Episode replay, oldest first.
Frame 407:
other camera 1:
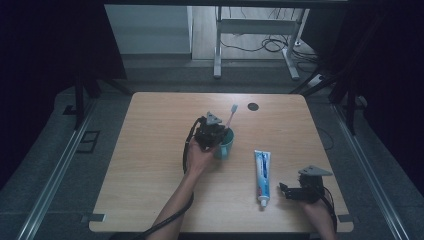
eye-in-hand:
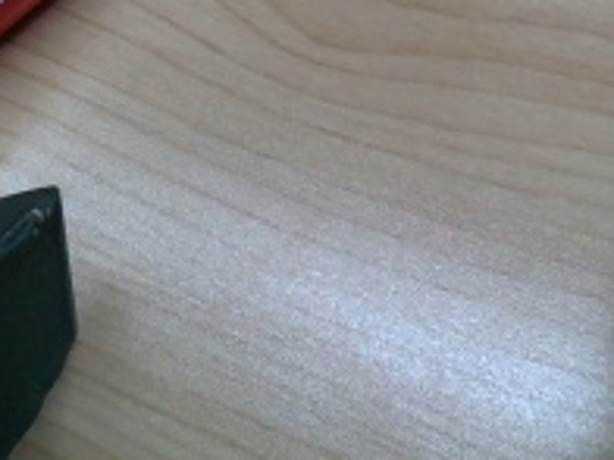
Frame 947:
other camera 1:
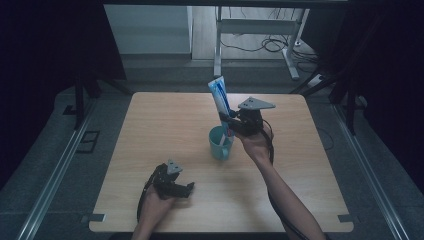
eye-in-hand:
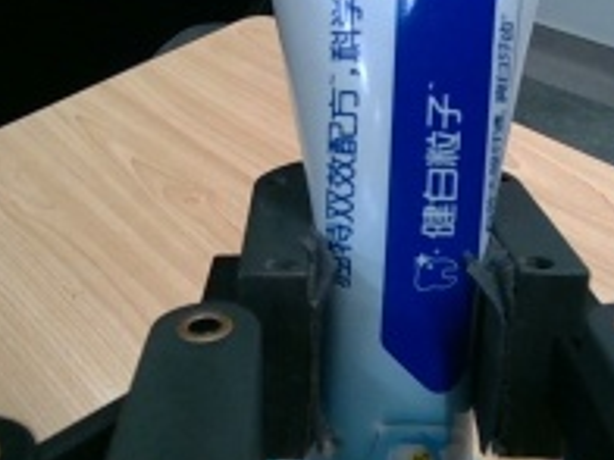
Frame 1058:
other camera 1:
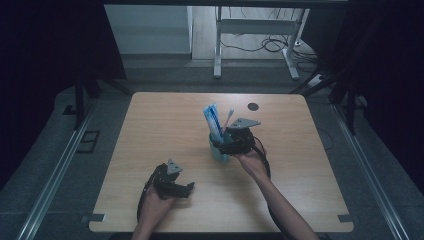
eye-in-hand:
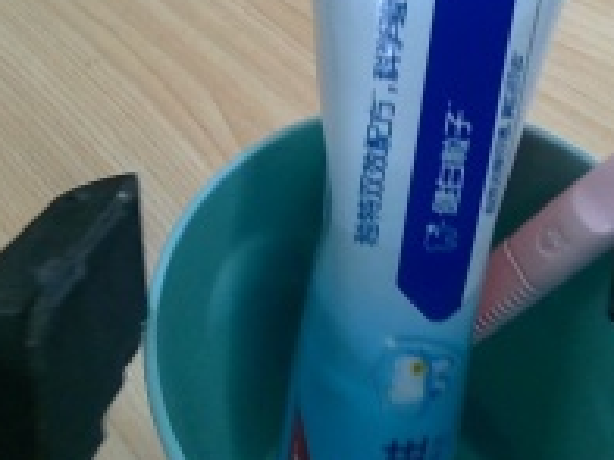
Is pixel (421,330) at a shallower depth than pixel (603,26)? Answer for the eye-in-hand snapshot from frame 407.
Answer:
Yes.
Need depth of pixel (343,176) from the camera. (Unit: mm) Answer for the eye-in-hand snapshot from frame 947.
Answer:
Roughly 80 millimeters.
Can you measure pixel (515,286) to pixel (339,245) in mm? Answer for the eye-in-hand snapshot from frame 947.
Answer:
21 millimeters or so.
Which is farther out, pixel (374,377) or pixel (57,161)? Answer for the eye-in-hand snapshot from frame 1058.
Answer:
Pixel (57,161) is deeper.
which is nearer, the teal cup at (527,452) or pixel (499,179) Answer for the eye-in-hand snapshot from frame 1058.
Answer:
pixel (499,179)
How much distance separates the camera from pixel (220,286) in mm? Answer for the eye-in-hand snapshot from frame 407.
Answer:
About 104 millimeters from the camera.
